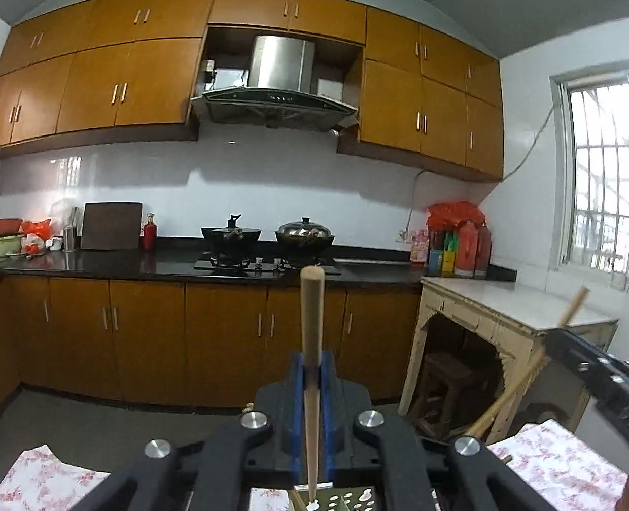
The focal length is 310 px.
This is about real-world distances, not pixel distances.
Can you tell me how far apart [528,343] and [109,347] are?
1.766 meters

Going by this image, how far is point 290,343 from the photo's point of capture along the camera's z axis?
1457 millimetres

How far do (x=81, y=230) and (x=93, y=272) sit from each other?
631 mm

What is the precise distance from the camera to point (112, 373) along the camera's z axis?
1.260 meters

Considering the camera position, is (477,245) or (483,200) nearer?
(477,245)

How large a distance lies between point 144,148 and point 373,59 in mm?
1478

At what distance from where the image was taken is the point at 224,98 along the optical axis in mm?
1355

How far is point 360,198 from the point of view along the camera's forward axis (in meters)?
2.033

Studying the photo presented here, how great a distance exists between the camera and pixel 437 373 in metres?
1.302

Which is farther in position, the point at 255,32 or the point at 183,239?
the point at 183,239

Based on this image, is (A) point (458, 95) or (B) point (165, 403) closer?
(B) point (165, 403)

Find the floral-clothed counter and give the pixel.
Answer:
[34, 500]

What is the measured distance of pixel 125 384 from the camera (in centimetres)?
128.5

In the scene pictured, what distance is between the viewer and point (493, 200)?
1978mm

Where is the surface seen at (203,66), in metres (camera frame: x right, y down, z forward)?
(-0.630, -1.107, 1.478)

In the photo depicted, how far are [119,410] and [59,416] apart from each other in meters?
0.371

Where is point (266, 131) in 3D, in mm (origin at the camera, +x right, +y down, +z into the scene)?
(-297, -785, 1838)

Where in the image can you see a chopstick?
[313,338]

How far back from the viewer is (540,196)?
155.1cm
